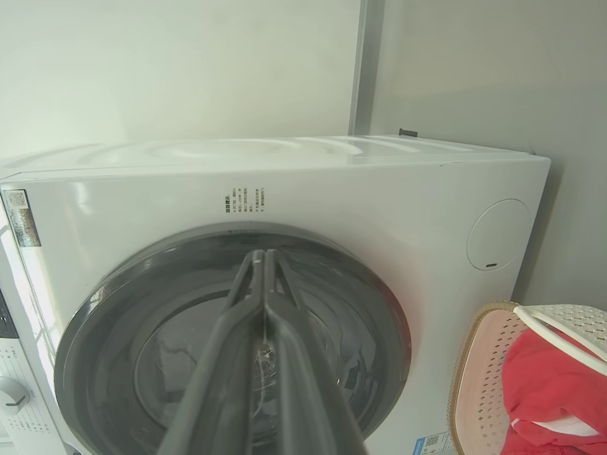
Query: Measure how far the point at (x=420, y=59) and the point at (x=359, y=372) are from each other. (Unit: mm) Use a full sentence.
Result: As the crow flies, the point at (x=420, y=59) to the point at (x=359, y=372) is 761 mm.
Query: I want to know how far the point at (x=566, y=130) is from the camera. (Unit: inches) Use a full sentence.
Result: From the lens, the point at (x=566, y=130) is about 18.8 in away.
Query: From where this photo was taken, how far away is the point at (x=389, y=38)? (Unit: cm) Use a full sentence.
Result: From the viewpoint of this photo, the point at (x=389, y=38) is 96.3 cm away.
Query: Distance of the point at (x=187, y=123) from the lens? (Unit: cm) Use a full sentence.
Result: Relative to the camera, the point at (x=187, y=123) sits at a depth of 89.6 cm.
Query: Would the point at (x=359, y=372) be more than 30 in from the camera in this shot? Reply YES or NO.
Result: NO
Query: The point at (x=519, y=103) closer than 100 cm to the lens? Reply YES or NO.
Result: YES
